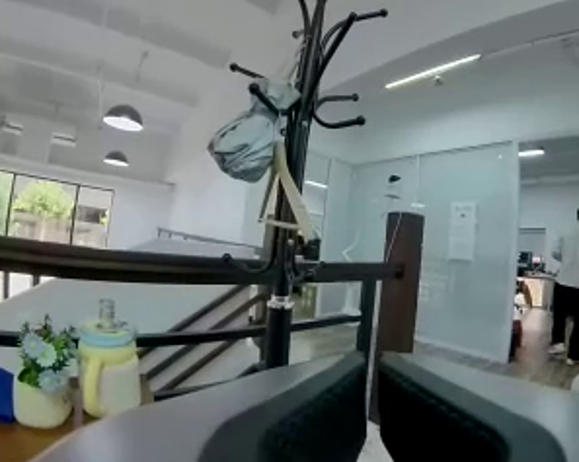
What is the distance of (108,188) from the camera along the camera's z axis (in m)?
6.376

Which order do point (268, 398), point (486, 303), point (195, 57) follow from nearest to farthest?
point (268, 398)
point (486, 303)
point (195, 57)

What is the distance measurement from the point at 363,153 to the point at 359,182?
0.456 metres

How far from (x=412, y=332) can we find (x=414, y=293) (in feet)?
0.693

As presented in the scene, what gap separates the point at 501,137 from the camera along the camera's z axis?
2.534m

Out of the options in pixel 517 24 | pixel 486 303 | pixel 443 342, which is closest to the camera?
pixel 517 24

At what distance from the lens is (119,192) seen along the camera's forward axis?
653.1cm

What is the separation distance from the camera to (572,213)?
394.7 cm

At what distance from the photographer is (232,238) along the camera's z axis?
12.210 ft

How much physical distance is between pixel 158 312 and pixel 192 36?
352.7 centimetres

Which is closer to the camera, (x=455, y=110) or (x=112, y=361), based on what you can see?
(x=112, y=361)

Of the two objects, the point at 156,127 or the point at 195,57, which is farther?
the point at 156,127

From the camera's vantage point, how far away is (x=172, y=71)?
14.325 feet

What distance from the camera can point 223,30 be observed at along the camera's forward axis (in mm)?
3483

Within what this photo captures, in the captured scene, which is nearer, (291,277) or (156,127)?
(291,277)

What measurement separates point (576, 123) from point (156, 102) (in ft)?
20.988

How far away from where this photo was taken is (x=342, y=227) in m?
4.453

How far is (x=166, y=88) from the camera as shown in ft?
16.162

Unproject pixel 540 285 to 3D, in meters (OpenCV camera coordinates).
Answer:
(4.702, 1.150, 4.278)

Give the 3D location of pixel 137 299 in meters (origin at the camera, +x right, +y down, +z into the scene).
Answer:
(-1.138, 0.503, 2.174)

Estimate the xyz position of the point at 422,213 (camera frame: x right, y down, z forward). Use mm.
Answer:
(1626, -212, 3384)

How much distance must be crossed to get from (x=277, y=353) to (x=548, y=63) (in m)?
3.667

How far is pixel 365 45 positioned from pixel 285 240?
1.704 meters
